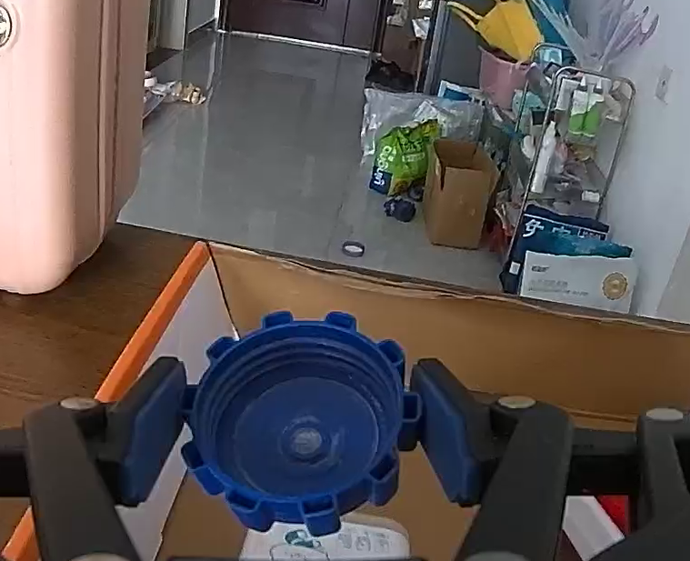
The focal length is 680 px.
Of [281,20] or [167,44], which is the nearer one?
[167,44]

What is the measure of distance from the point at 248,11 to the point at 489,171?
9.734 ft

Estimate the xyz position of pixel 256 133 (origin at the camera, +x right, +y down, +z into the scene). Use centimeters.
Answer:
(-38.3, -64.0, 290.1)

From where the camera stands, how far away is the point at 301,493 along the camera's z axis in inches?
5.32

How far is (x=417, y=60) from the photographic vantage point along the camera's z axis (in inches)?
138.70

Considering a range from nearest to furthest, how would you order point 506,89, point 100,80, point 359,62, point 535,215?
point 100,80 → point 535,215 → point 506,89 → point 359,62

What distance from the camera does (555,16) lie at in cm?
201.8

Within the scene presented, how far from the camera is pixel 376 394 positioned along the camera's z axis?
5.64 inches

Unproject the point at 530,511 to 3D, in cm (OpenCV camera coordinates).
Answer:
(2.2, 2.8, 7.5)

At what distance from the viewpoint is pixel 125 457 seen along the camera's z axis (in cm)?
9.9

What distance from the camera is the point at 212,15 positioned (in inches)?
171.40

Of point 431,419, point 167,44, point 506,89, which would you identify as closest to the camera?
point 431,419

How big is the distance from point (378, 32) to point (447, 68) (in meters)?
1.759

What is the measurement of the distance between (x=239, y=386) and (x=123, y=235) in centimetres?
37.0

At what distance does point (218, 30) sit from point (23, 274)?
4.462 meters

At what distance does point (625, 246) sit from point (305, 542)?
1.678 metres

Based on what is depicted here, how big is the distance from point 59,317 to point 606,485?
35.8 cm

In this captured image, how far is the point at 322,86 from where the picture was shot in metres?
3.632

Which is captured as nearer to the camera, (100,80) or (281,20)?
(100,80)

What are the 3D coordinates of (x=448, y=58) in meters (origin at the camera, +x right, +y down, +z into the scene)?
(0.454, -0.943, 2.792)

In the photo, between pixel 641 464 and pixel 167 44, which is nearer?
pixel 641 464

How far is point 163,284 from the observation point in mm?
440

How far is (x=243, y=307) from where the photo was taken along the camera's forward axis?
1.223 ft
